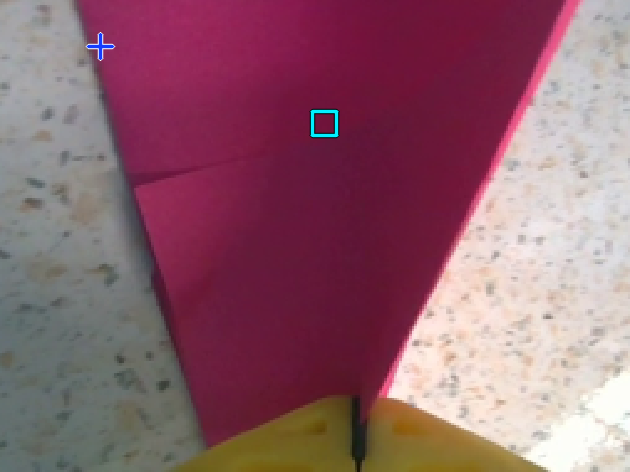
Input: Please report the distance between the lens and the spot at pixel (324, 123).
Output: 113 mm.
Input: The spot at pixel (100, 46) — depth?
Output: 94 mm.
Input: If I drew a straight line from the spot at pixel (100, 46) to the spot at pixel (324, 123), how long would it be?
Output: 43 mm.
